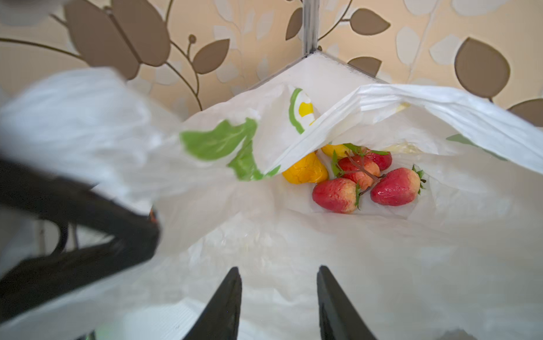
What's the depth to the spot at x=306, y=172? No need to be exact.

0.33 metres

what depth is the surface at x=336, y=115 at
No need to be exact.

0.13 metres

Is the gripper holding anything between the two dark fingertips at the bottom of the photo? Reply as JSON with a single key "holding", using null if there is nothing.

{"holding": null}

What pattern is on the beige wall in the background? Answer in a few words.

Brown and white leaves on stems

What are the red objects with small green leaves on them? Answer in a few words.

Strawberries

